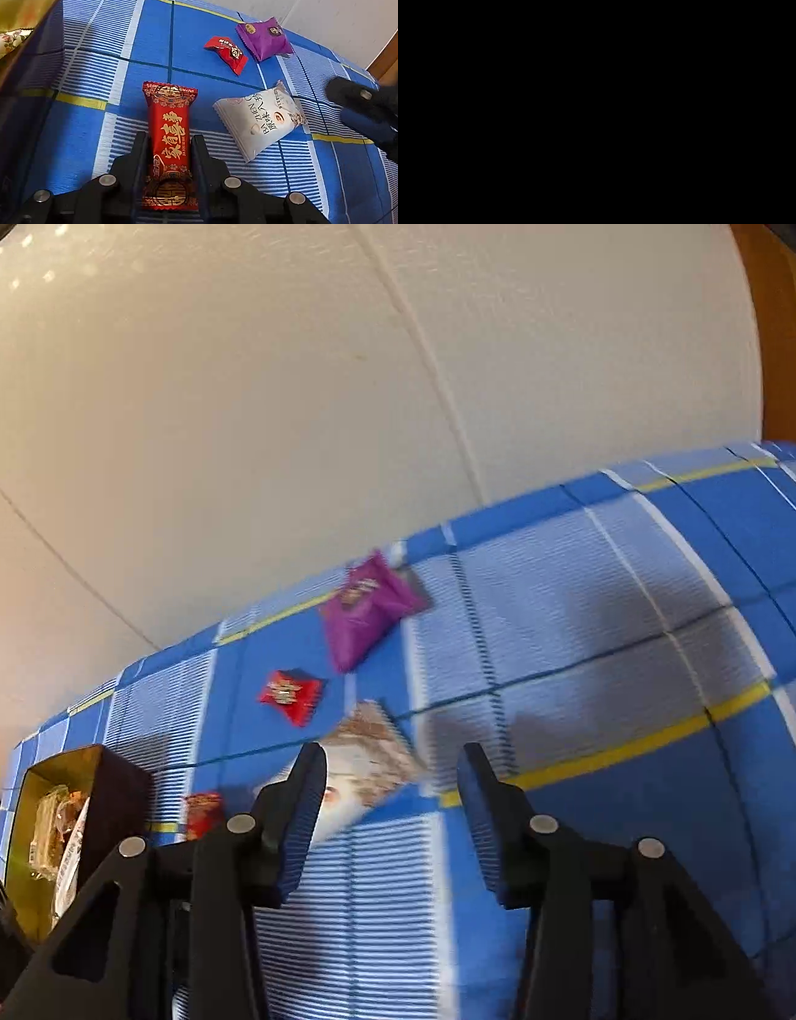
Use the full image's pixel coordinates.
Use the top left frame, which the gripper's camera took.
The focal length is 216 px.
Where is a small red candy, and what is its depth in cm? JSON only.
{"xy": [227, 54], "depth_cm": 19.3}
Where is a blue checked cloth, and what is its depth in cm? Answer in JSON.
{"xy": [85, 147], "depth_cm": 11.7}
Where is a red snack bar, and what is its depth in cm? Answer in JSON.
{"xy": [170, 119], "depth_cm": 12.1}
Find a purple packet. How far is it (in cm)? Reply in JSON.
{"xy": [265, 40], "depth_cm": 21.4}
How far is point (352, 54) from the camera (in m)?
0.378
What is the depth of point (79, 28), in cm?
17.7
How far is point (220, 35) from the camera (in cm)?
22.9
